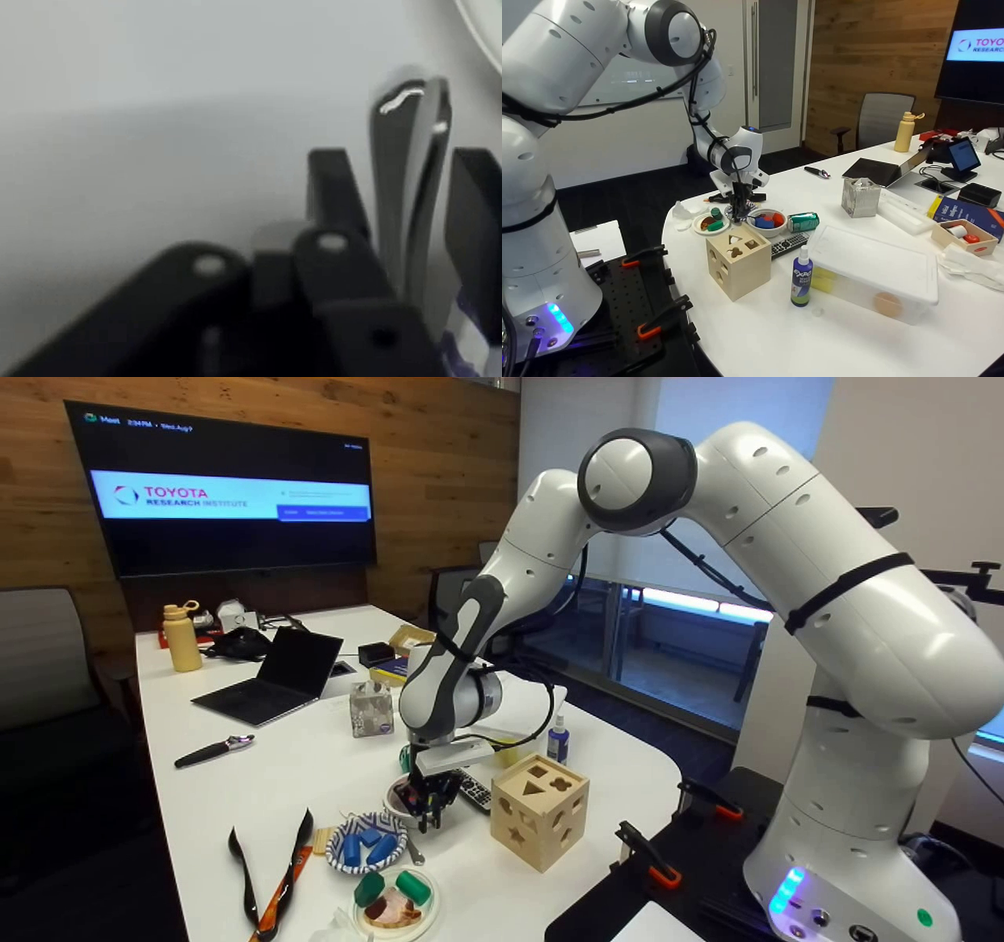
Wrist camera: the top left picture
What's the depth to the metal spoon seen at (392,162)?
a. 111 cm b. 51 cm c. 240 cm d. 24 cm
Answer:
d
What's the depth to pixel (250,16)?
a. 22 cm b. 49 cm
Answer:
a
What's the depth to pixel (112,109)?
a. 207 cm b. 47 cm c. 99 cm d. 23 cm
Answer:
d
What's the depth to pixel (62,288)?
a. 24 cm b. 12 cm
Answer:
a
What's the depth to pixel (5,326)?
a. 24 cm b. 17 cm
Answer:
a
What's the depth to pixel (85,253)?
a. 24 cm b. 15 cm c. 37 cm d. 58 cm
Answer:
a
